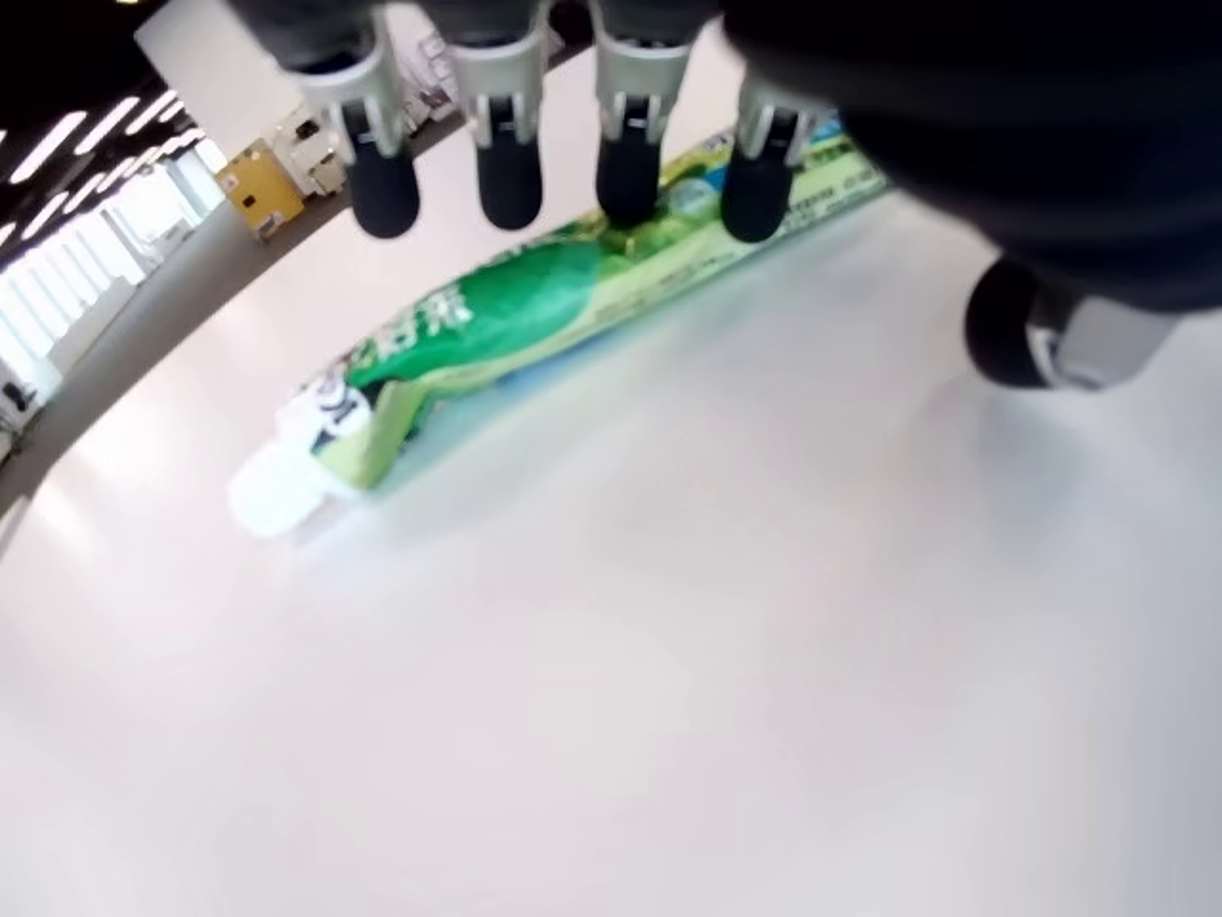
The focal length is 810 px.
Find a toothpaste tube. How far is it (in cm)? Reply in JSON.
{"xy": [579, 281], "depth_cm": 14.1}
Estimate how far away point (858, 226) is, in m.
0.147
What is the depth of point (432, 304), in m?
0.142
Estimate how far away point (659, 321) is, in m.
0.155
